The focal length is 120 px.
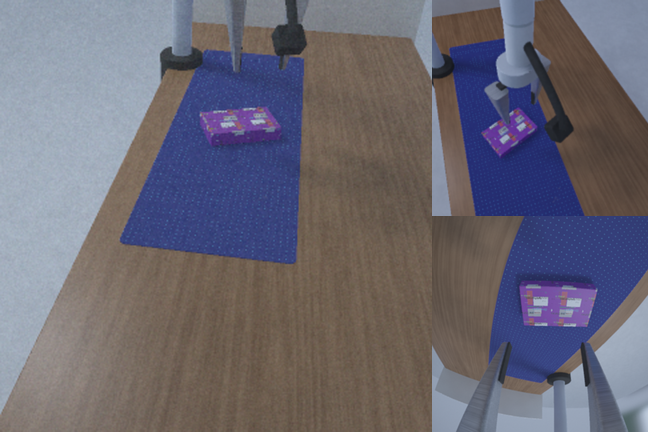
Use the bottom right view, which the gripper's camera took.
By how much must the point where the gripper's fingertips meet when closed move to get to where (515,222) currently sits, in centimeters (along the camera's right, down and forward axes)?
(-4.3, -16.1, 1.6)

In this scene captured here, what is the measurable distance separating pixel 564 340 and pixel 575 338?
27 millimetres

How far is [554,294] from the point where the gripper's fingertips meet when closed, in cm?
9.5

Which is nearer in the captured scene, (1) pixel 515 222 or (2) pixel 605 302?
(1) pixel 515 222

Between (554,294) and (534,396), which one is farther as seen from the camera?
(534,396)

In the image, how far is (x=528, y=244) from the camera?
0.503 ft

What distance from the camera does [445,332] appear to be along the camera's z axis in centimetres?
30.3

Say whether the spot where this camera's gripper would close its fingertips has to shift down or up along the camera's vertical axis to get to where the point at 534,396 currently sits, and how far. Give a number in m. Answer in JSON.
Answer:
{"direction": "down", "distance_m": 0.373}

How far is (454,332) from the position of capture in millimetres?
298

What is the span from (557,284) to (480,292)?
0.144 metres

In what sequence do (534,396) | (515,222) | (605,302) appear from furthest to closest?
(534,396), (605,302), (515,222)

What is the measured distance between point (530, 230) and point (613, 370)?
223.4 centimetres

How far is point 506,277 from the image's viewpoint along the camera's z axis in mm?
190

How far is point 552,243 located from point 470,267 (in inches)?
5.62

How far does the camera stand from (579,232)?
0.134 metres

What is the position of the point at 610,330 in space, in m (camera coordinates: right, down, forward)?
(0.165, 0.016, 0.258)

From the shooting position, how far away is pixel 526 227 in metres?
0.136

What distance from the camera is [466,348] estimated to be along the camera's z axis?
0.343 meters

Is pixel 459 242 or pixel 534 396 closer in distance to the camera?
pixel 459 242

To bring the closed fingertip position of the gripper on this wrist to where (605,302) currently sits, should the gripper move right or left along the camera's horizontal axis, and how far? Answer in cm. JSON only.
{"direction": "right", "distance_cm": 11.9}

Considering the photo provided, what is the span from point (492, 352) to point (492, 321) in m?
0.129

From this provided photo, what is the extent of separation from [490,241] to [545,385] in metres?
0.541

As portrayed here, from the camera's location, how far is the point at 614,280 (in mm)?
176

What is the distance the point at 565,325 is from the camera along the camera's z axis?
0.734 feet

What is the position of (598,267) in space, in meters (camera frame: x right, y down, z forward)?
(0.091, -0.091, 0.166)

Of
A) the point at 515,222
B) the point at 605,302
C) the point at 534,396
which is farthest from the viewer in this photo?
the point at 534,396

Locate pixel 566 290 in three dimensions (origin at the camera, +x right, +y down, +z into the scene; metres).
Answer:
(0.038, -0.050, 0.176)
